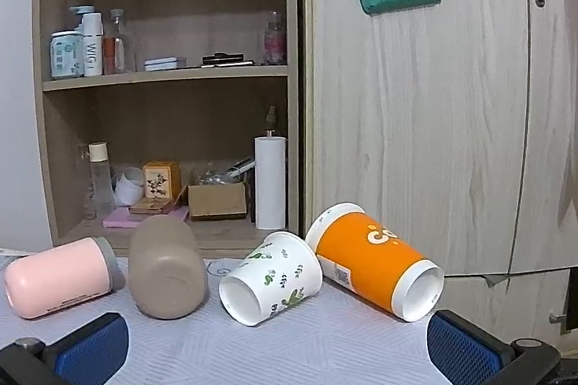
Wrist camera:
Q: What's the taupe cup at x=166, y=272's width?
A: Roughly 2.9 inches.
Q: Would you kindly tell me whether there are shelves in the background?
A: Yes, there are shelves in the background.
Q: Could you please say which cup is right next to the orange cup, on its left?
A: The white cup with green leaves
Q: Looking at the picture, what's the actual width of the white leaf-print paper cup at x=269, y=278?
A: roughly 2.4 inches
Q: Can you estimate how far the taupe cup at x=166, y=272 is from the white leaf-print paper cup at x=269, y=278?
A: roughly 3.6 inches
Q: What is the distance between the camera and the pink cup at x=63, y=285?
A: 16.6 inches or so.
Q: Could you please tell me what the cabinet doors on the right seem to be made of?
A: Wood or wood-look panels
